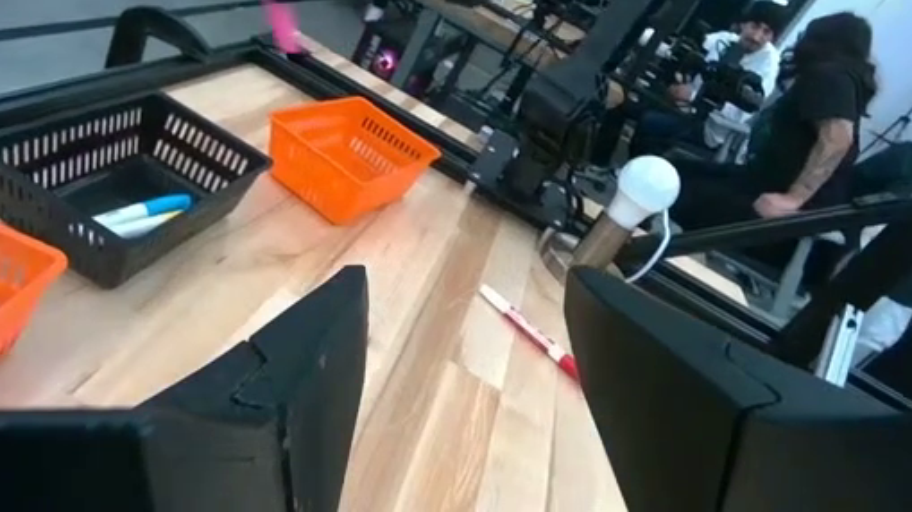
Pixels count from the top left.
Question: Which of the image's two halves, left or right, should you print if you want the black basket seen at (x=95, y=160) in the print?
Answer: left

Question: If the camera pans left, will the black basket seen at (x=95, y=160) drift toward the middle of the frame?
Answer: yes

